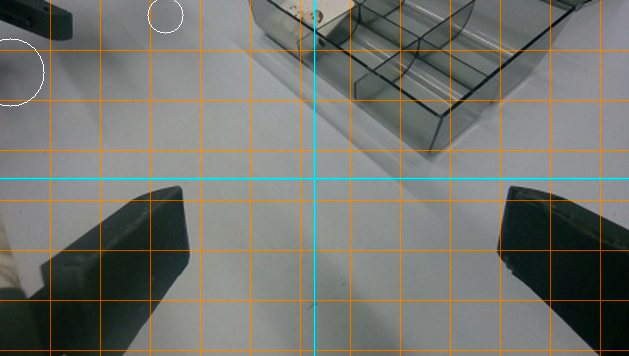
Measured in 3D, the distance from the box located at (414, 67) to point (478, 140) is 7.2 centimetres.
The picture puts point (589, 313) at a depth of 6.8 centimetres.
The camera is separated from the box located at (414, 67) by 23.3 centimetres.
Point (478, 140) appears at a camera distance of 20.0 centimetres.
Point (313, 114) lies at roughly 22.4 centimetres from the camera.
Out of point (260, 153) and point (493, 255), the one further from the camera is point (260, 153).
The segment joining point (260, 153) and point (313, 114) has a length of 4.6 centimetres.
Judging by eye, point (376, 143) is 20.7 centimetres from the camera.
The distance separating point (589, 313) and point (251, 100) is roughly 21.8 centimetres.
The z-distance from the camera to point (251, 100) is 23.8 centimetres.
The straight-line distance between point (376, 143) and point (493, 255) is 9.2 centimetres.
